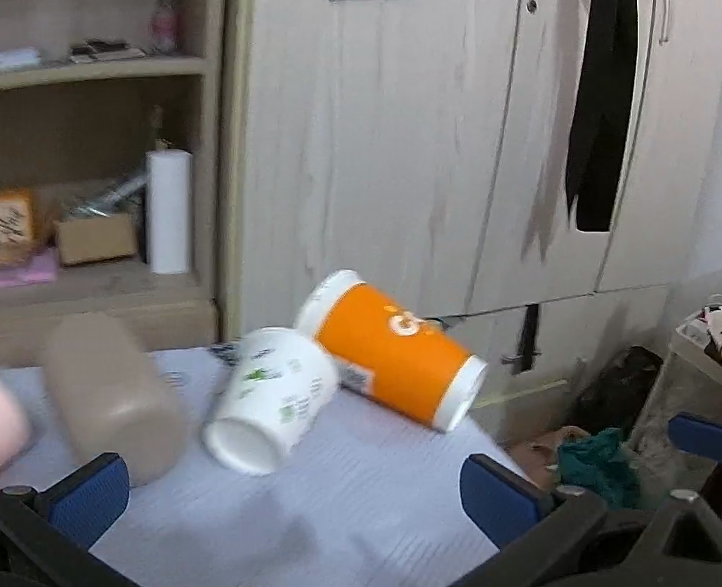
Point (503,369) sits 99.3 cm from the camera.
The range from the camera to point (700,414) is 81.3 cm.
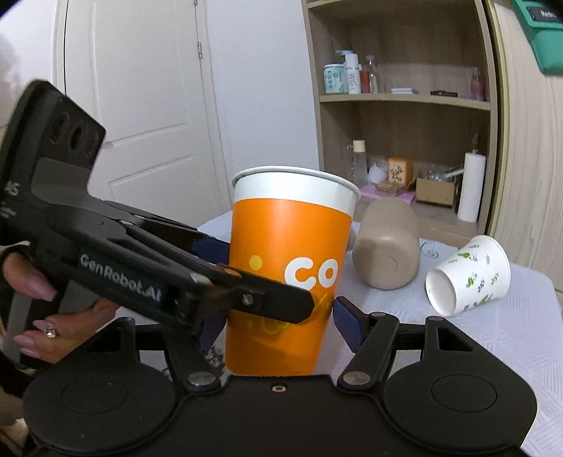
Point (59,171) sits 10.8 cm from the camera.
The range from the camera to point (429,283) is 24.0 cm.
